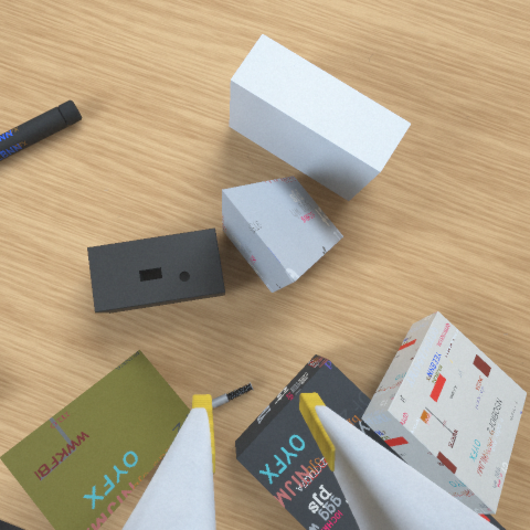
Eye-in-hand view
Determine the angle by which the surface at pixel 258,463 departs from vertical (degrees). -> 90 degrees
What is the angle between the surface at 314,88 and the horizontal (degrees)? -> 0 degrees
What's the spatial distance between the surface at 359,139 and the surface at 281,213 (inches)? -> 2.0 in
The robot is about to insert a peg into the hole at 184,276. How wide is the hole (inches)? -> 0.2 in
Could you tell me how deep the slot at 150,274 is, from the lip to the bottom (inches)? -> 0.3 in
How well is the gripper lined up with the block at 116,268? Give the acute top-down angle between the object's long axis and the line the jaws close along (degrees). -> 9 degrees
